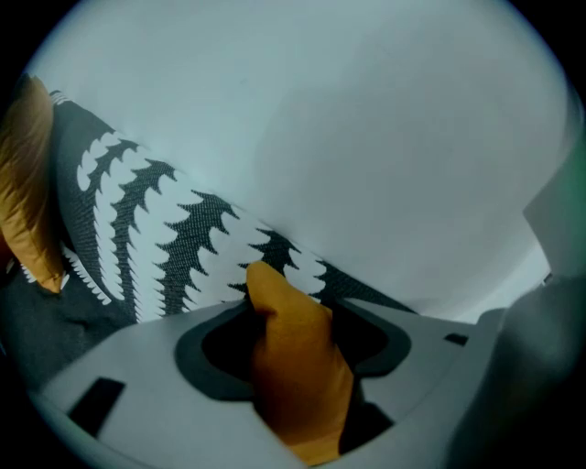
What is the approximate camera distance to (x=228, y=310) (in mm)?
67

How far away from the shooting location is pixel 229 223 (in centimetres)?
10.6

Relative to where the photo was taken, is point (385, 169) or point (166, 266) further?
point (385, 169)

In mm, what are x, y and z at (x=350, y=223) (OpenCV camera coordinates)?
(57, -10, 134)

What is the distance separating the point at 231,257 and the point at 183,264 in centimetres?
3.9

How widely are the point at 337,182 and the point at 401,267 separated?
14.7 cm

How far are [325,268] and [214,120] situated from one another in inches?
6.86

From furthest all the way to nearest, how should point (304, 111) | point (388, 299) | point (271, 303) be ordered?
point (388, 299) → point (304, 111) → point (271, 303)

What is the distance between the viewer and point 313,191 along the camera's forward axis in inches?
4.84

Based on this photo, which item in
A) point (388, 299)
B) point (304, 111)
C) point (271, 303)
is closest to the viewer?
point (271, 303)

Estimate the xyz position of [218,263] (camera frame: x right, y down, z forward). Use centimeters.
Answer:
(-5.7, 2.2, 9.5)

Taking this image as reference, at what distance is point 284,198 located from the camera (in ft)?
0.408

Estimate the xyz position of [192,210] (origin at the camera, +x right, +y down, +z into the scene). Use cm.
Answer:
(-7.9, -1.9, 9.3)

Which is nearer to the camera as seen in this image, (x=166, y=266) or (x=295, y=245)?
(x=166, y=266)

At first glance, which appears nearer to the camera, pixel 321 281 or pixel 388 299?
pixel 321 281

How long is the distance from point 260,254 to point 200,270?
0.048m

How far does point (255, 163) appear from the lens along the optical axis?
109 mm

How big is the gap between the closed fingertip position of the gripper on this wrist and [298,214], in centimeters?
7.5

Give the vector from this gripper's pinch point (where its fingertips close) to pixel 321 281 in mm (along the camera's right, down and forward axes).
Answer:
(19, -7, 19)

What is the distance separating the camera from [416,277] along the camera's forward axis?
0.546ft

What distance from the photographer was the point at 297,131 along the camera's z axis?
0.336 feet

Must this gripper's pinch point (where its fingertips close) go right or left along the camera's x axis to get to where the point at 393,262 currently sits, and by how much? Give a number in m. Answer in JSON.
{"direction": "right", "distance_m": 0.119}

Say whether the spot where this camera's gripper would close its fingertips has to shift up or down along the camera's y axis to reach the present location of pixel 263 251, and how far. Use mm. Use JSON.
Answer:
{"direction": "up", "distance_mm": 39}

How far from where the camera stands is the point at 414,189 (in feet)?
0.382

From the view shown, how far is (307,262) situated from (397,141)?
153mm

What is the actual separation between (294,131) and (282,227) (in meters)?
0.090

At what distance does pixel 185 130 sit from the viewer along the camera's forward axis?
0.087 meters
